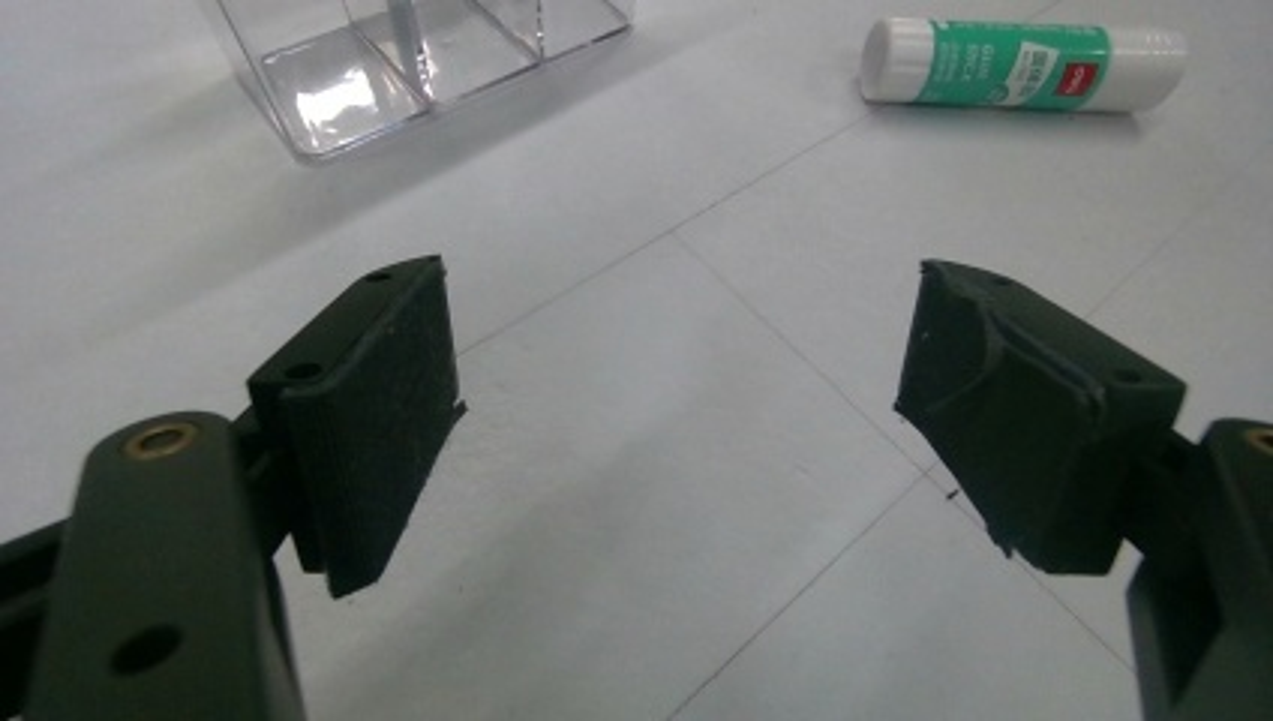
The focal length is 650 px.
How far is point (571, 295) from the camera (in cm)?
17.2
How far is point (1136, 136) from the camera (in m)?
0.217
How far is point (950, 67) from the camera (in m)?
0.202
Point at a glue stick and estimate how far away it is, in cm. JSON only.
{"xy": [935, 61], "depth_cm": 20.1}
